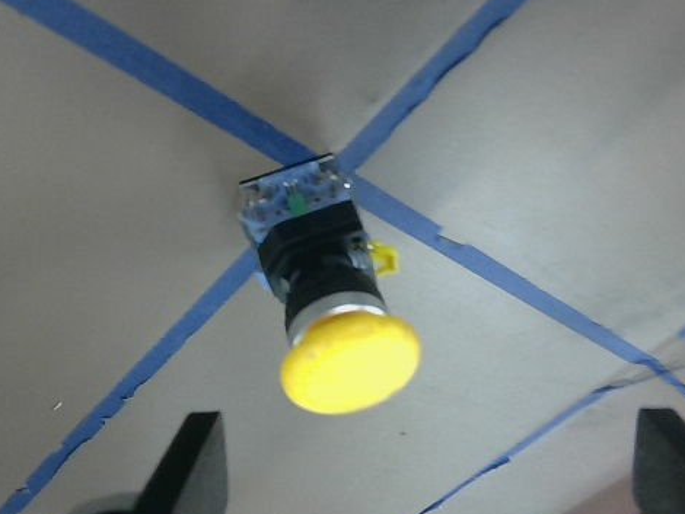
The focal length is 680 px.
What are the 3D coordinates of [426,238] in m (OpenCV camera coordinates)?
(0.032, -0.007, 0.259)

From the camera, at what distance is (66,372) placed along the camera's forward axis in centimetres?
26.5

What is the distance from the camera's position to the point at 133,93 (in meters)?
0.190

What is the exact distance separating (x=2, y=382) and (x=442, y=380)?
0.192m

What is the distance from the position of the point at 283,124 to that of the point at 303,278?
0.166 feet

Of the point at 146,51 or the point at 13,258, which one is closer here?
the point at 146,51

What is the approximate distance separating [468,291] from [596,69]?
0.108 m

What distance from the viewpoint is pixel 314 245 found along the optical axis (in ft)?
0.640

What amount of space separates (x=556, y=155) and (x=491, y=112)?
0.037 metres

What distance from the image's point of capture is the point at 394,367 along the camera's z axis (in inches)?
7.14

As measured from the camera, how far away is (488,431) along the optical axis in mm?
387

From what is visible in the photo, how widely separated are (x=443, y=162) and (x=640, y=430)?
0.121 meters

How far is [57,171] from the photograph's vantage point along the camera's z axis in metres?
0.202

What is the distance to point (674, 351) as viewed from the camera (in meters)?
0.374

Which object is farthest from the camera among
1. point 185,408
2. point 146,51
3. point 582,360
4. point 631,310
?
point 582,360

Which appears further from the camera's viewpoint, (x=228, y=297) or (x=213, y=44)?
(x=228, y=297)

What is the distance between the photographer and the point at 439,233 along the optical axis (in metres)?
0.259

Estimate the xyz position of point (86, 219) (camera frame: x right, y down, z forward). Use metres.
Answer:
(-0.079, -0.012, 0.216)

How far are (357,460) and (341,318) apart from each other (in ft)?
0.730

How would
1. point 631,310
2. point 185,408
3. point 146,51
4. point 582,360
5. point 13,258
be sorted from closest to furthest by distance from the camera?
point 146,51 < point 13,258 < point 185,408 < point 631,310 < point 582,360

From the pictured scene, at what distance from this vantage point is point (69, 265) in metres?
0.228

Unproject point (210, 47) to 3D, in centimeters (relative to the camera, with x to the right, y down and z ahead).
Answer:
(-3.5, -5.7, 18.5)

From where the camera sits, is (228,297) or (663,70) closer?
(663,70)
